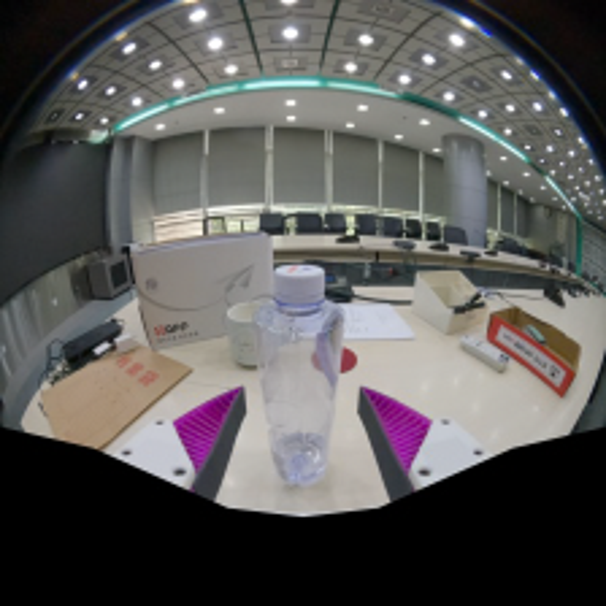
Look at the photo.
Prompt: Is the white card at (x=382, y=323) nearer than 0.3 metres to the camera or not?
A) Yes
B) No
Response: B

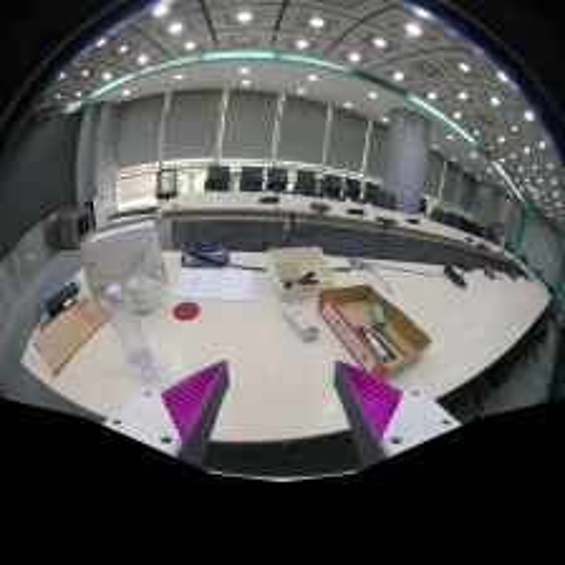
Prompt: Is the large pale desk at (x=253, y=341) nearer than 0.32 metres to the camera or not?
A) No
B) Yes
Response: A

